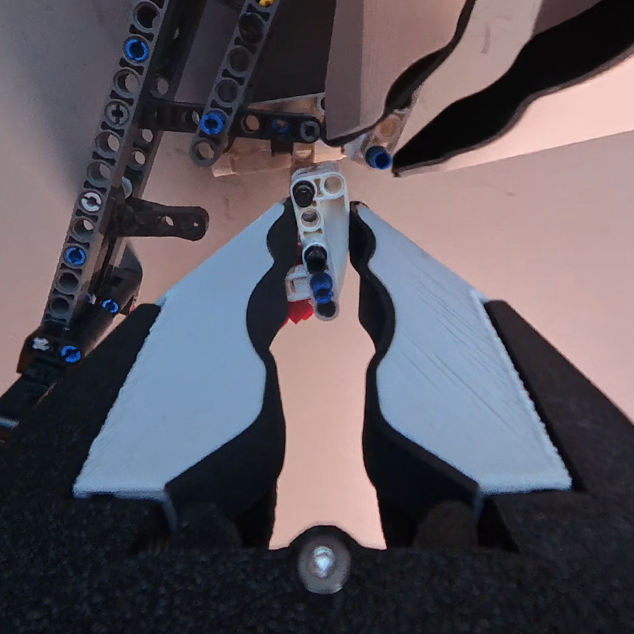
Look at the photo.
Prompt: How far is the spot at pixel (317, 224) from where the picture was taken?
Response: Along the camera's viewing axis, the spot at pixel (317, 224) is 129 mm out.

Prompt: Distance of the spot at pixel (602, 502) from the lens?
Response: The camera sees the spot at pixel (602, 502) at a depth of 65 mm.

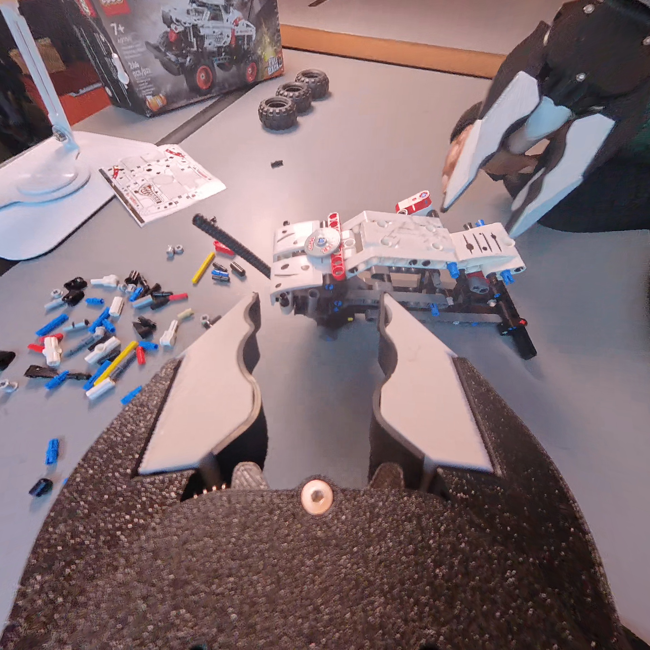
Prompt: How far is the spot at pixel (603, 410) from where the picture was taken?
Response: Along the camera's viewing axis, the spot at pixel (603, 410) is 196 mm out.

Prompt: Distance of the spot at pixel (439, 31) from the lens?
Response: The camera sees the spot at pixel (439, 31) at a depth of 541 mm.

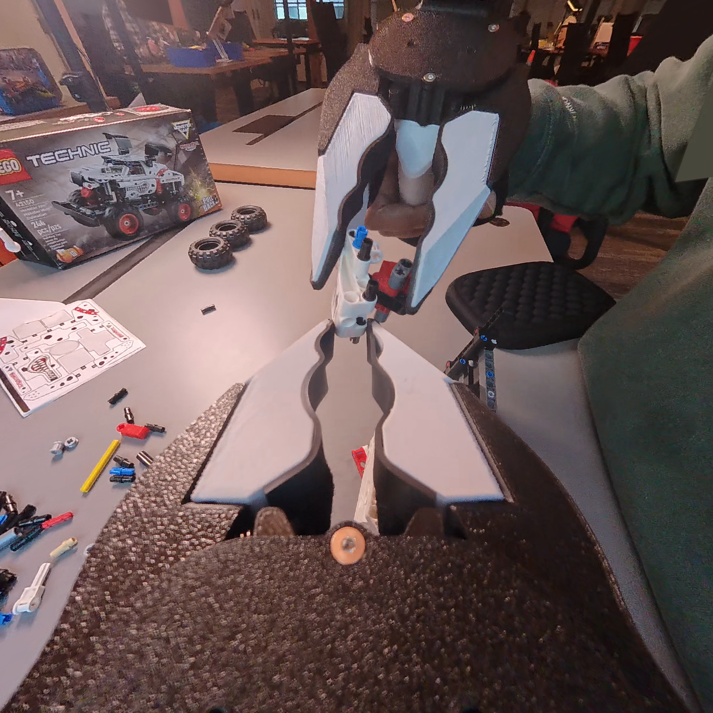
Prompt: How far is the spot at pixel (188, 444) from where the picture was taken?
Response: Along the camera's viewing axis, the spot at pixel (188, 444) is 75 mm out.

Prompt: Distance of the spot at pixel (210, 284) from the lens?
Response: The camera sees the spot at pixel (210, 284) at a depth of 391 mm.

